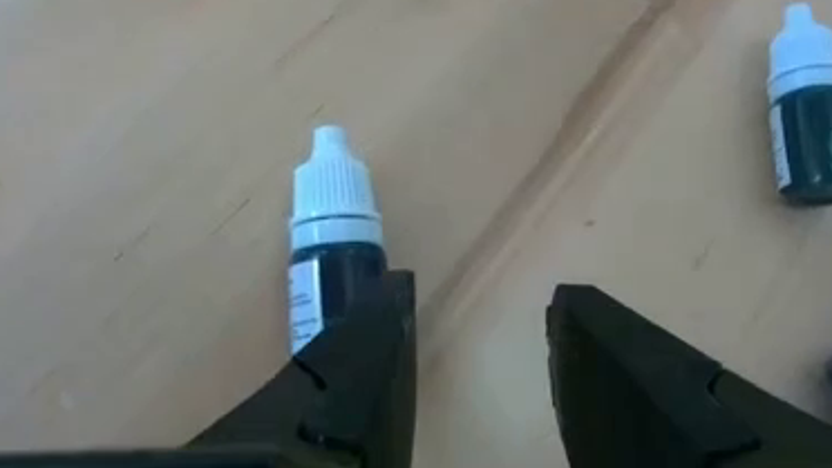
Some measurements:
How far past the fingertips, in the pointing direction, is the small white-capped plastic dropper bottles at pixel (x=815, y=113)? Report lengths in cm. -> 6.1
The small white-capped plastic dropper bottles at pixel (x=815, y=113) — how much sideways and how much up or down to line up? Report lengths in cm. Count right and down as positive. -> (7.7, -1.5)
